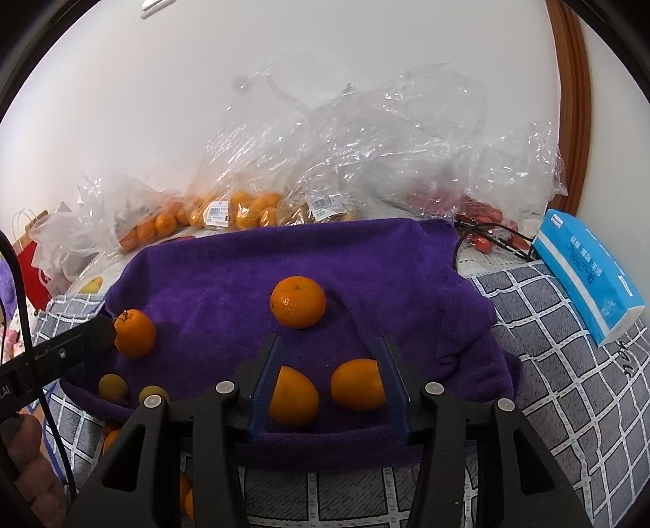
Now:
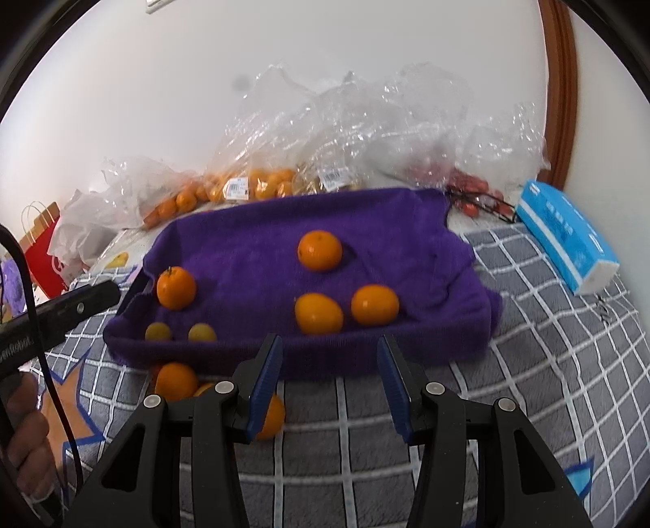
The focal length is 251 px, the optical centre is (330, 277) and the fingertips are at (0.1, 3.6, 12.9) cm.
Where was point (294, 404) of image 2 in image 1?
[257, 496]
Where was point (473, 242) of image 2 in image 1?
[487, 287]
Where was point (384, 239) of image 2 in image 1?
[381, 284]
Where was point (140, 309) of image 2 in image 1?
[96, 354]
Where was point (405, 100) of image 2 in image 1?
[410, 109]
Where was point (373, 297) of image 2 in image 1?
[359, 375]
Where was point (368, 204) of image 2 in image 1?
[363, 238]
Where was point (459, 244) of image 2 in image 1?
[475, 298]
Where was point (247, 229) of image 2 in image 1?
[221, 264]
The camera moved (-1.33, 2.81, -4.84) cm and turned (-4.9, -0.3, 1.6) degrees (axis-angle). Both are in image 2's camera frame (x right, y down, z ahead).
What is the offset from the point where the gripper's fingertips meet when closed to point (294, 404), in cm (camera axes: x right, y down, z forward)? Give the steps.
Same point in image 1: (257, 496)
Lens distortion: too large to triangulate
Depth ≈ 15.4 cm
Right of the camera ≈ -2.4 cm
Down from the camera ≈ 8.7 cm
From the fingertips = (right, down, depth) - fingertips = (-2.4, 8.7, 15.4) - (0.1, 3.6, 12.9) = (-2.5, 5.1, 2.5) cm
Between the fingers? no
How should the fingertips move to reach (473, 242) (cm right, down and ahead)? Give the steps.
Same point in image 1: (487, 287)
Lens distortion: too large to triangulate
Depth ≈ 25.7 cm
Right of the camera ≈ 16.7 cm
Down from the camera ≈ -4.1 cm
From the fingertips = (right, down, depth) - fingertips = (16.7, -4.1, 25.7) - (0.1, 3.6, 12.9) = (16.6, -7.7, 12.8) cm
Between the fingers? no
